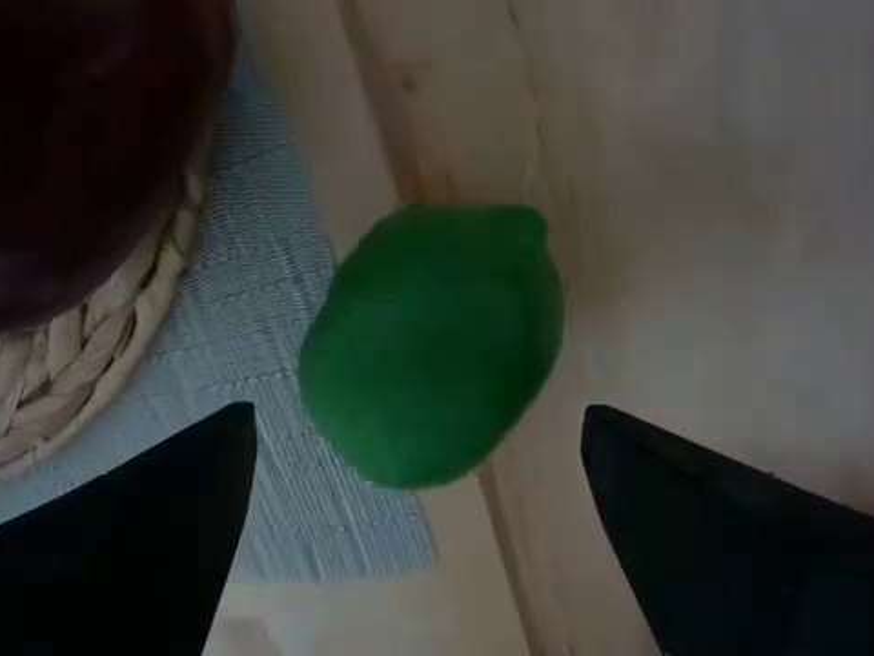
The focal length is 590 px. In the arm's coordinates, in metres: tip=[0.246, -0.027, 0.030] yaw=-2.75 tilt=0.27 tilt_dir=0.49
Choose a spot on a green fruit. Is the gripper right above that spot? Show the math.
Green fruit: at (432, 345)
Going straight down, the gripper lands at: (435, 427)
Offset right in the image ~ -0.002 m
Offset up in the image ~ 0.015 m
Image right, in the arm's axes = (cos(yaw), sin(yaw)) = (cos(-2.75), sin(-2.75)) = (-0.924, -0.382)
Image up, in the arm's axes = (-sin(yaw), cos(yaw)) = (0.382, -0.924)
Move = offset right * image right + offset up * image up = -0.002 * (-0.924, -0.382) + 0.015 * (0.382, -0.924) = (0.008, -0.013) m
Goal = tip + move = (0.246, -0.027) + (0.008, -0.013) = (0.254, -0.040) m
Distance to move = sqrt(0.008**2 + (-0.013)**2) = 0.015 m
Lined up (within 0.02 m)? 0.015 < 0.02, so yes
